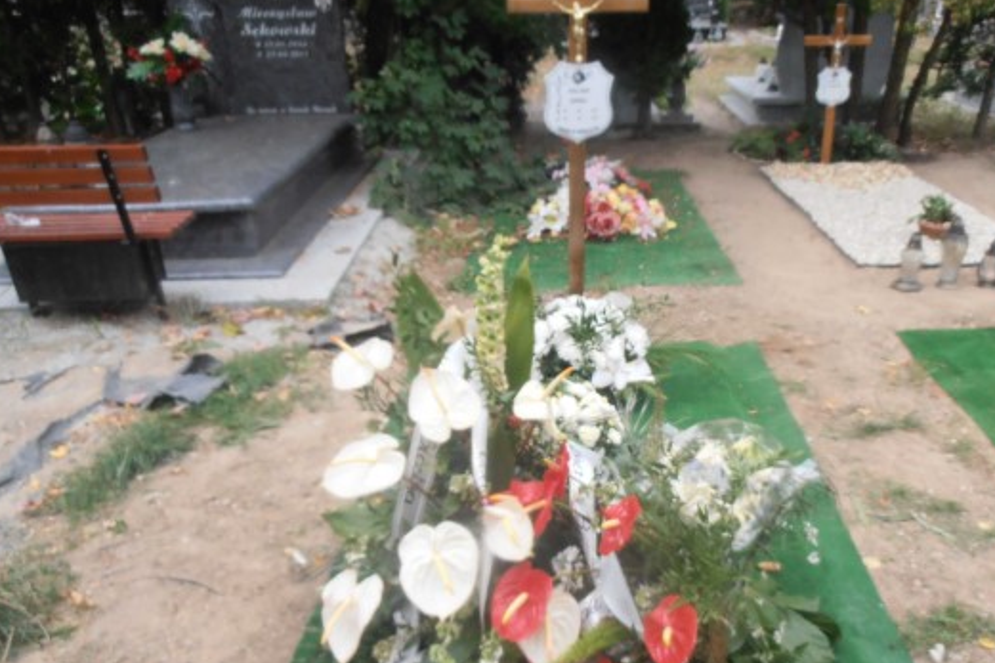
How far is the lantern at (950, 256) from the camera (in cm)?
384.7
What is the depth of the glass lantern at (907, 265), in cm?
442.7
